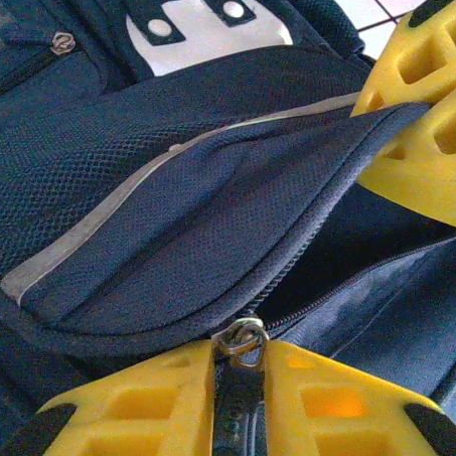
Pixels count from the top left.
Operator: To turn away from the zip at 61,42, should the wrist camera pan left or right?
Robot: right
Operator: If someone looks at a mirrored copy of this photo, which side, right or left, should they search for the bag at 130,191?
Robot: right
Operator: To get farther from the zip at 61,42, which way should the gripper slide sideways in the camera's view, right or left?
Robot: right
